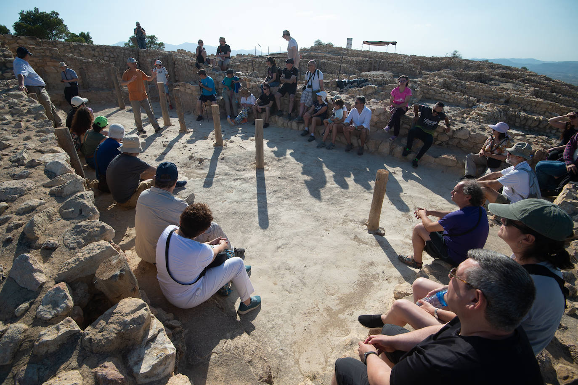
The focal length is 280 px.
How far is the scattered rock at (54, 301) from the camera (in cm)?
210.0
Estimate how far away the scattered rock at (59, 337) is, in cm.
189.2
